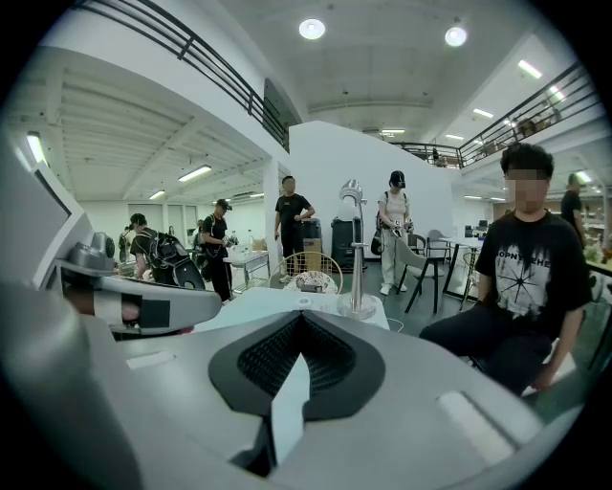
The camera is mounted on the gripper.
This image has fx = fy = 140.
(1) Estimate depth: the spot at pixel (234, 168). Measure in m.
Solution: 3.34 m
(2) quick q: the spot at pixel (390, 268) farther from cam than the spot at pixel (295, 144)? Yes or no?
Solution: No
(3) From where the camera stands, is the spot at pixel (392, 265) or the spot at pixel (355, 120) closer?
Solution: The spot at pixel (392, 265)
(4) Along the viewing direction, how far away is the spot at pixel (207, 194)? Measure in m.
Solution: 4.73 m
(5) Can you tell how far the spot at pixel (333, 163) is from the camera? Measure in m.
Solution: 3.02 m
